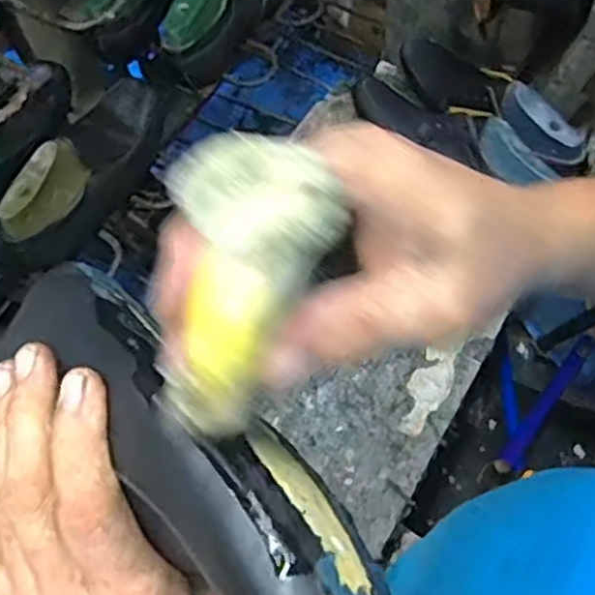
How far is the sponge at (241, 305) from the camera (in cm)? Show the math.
Edge pixels: (243, 132), (233, 435)
Actual span: about 8.8 cm
Span in the image = sqrt((243 - 233)^2 + (435 - 132)^2) = 303 px
Focal length: about 740 px
Depth = focal length * actual span / span in the image = 740 * 8.8 / 303 = 21.5 cm
